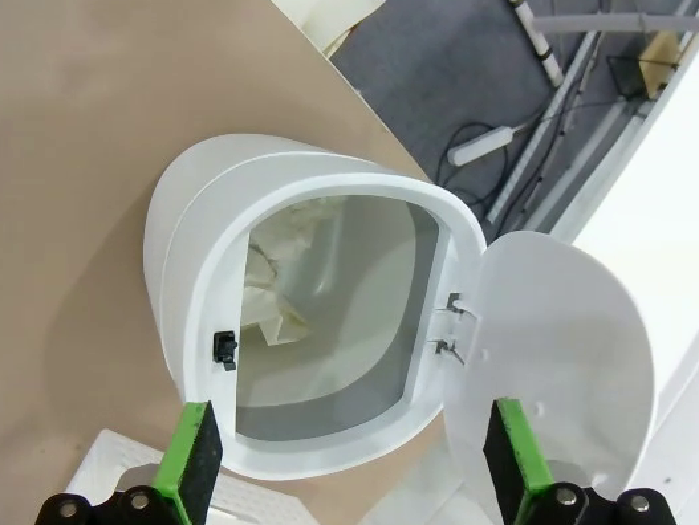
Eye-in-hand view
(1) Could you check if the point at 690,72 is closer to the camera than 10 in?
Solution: no
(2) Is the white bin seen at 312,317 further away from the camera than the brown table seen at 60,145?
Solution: yes
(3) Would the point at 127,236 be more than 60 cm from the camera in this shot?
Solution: no
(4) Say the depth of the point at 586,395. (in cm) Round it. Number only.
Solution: 13
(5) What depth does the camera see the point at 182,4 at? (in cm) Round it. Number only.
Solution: 22
